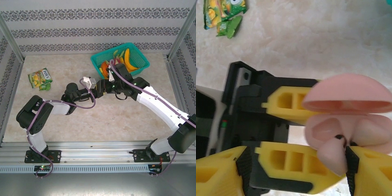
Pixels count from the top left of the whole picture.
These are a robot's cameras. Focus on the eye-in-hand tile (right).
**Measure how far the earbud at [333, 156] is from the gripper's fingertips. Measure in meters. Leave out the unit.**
0.018

